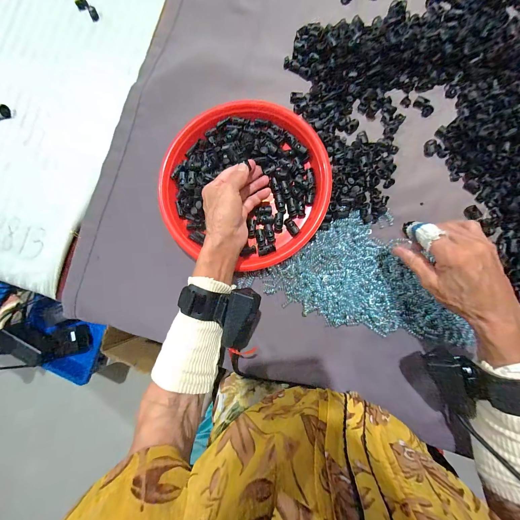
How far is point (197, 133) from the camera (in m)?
0.343
